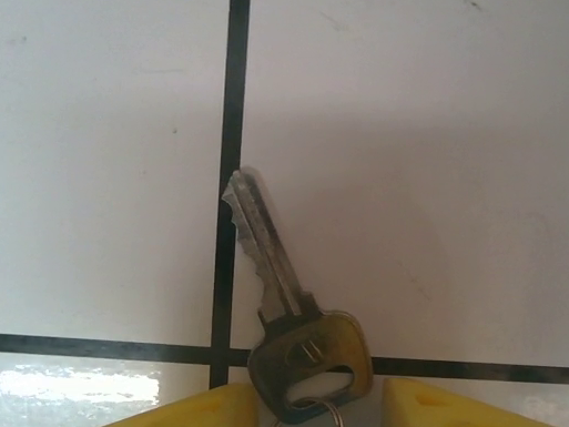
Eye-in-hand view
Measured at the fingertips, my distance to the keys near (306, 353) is 1.1 cm.
